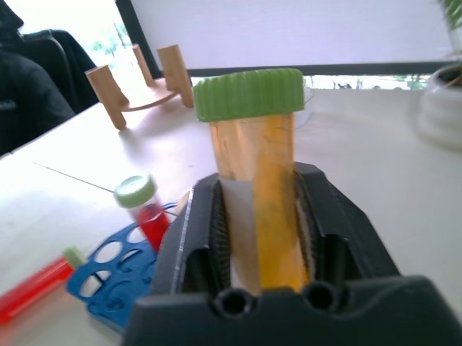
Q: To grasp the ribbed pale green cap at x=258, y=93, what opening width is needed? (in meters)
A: ~0.012 m
